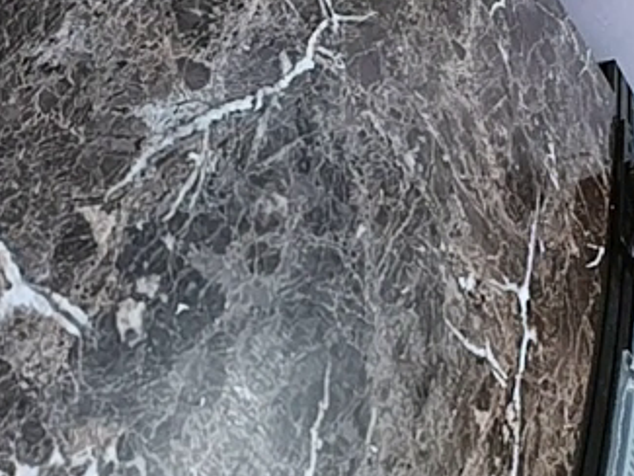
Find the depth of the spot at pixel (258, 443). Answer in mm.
251 mm
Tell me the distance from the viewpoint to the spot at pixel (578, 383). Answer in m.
0.469 m
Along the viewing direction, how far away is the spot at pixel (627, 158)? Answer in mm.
672 mm
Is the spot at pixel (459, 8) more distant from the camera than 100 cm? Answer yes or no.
no
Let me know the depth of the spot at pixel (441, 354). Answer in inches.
13.8 in
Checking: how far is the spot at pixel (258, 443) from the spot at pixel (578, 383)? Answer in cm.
31.0 cm
